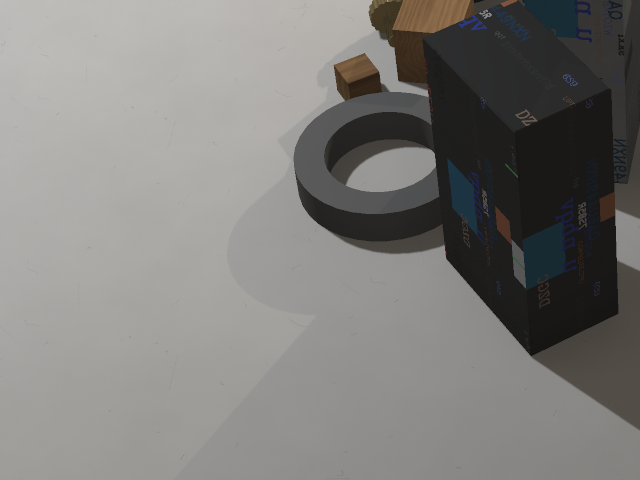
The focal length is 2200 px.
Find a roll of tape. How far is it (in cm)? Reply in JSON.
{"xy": [359, 205], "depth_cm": 136.9}
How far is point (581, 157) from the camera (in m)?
1.209
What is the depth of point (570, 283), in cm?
127.1
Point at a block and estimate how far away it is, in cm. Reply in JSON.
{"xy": [357, 77], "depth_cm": 145.9}
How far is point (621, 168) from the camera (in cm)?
138.1
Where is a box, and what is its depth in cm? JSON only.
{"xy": [524, 173], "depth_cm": 119.4}
